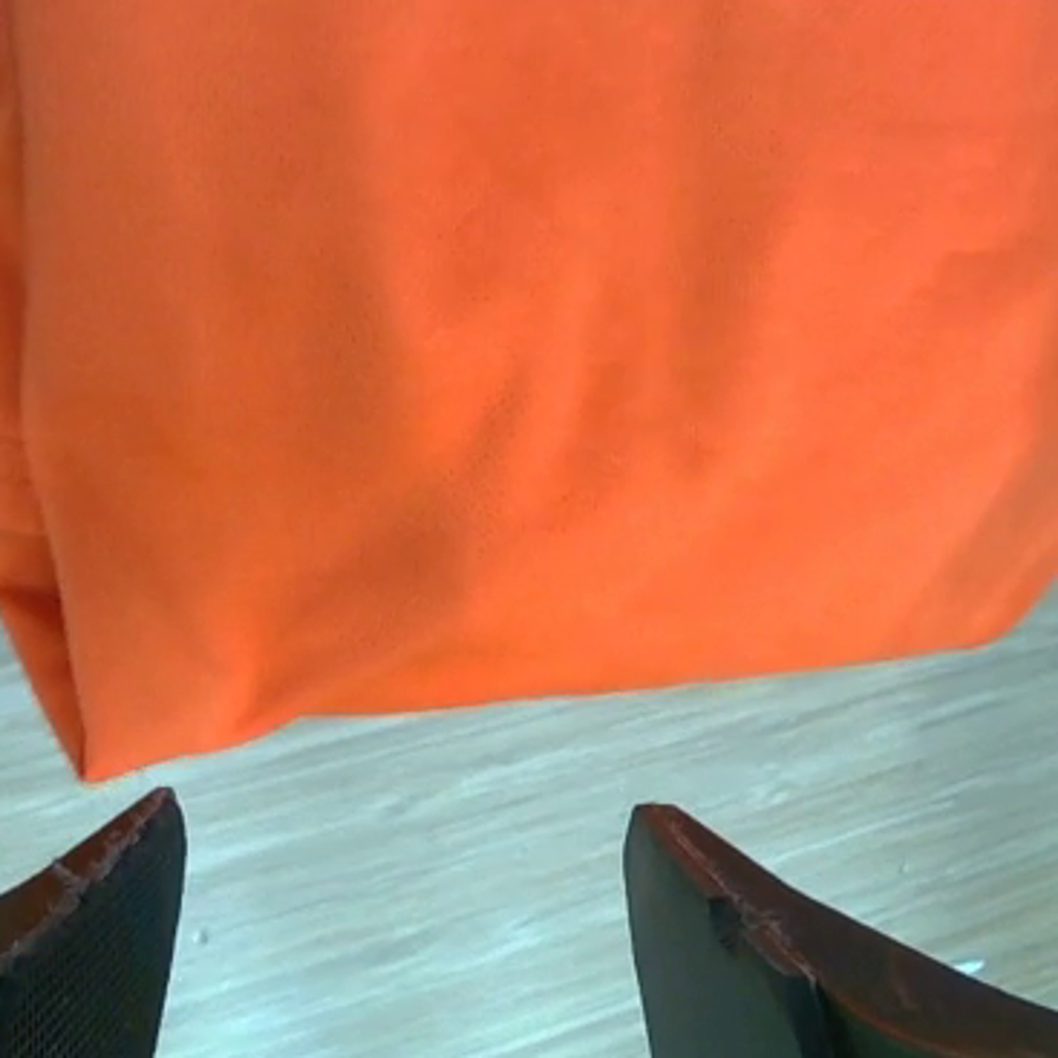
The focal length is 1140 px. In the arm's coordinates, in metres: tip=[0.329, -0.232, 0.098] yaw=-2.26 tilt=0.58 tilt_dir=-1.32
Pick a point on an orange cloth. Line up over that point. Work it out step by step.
Orange cloth: pixel (430, 341)
Spot straight below the gripper: (285, 642)
Error right in the picture ≈ 0.024 m
Error up in the picture ≈ 0.052 m
Picture right, in the arm's axes = (cos(yaw), sin(yaw)) = (cos(-2.26), sin(-2.26)) = (-0.636, -0.772)
Picture up, in the arm's axes = (-sin(yaw), cos(yaw)) = (0.772, -0.636)
Move = error right × picture right + error up × picture up = 0.024 × (-0.636, -0.772) + 0.052 × (0.772, -0.636) = (0.025, -0.052) m
Goal = tip + move = (0.329, -0.232) + (0.025, -0.052) = (0.354, -0.284) m
Length of the move = √(0.025² + (-0.052)²) = 0.058 m
Lined up before moving (within 0.02 m)? 0.058 ≥ 0.02, so no
